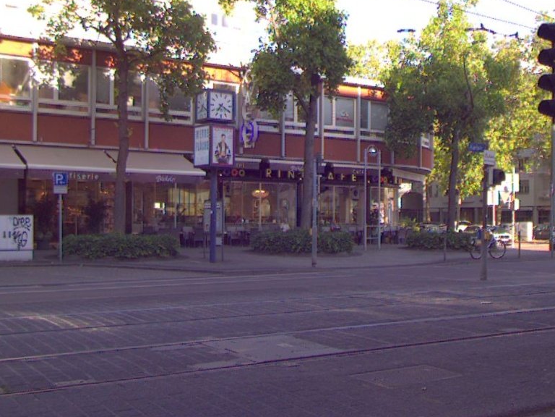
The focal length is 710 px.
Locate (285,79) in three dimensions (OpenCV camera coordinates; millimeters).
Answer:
(291, -4759, 27459)

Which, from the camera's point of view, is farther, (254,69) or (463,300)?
(254,69)

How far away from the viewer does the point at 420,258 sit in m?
24.9

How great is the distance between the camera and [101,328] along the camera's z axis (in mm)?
8452

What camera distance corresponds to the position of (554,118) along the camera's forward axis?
7.56 m

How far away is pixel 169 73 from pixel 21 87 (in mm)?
5698

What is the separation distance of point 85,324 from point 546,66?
6.09 m

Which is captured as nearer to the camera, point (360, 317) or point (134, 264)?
point (360, 317)

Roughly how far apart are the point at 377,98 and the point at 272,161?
7.35m

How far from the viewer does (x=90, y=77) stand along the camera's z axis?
28.6 m

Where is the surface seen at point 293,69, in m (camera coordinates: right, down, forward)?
(0.64, -5.30, 28.18)

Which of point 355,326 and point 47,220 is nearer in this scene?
point 355,326

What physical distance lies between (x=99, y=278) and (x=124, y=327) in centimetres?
933

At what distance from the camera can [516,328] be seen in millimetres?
8557

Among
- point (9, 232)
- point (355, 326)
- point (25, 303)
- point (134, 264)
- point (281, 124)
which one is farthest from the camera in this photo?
point (281, 124)

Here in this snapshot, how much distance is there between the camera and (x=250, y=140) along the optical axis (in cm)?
3235

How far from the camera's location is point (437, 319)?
9.26m

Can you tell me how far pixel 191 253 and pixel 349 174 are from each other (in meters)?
15.0

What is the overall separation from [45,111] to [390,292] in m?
19.4

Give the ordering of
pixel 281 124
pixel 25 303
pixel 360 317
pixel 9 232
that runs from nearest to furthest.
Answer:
pixel 360 317, pixel 25 303, pixel 9 232, pixel 281 124

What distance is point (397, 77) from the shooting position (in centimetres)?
3227

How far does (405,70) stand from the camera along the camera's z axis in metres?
33.3

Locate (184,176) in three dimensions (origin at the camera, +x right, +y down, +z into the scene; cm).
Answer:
(-370, -125, 2849)
